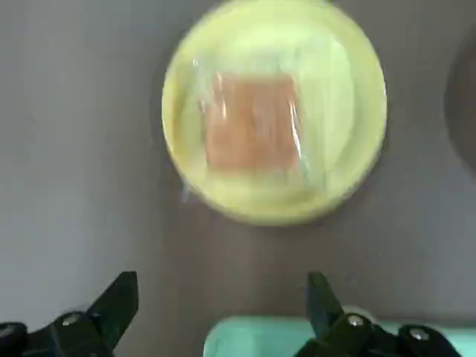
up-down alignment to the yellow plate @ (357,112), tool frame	9.8 centimetres up
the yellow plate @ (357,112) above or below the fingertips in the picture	above
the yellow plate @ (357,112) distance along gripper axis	10.1 centimetres
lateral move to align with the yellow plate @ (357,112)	10.6 centimetres to the right
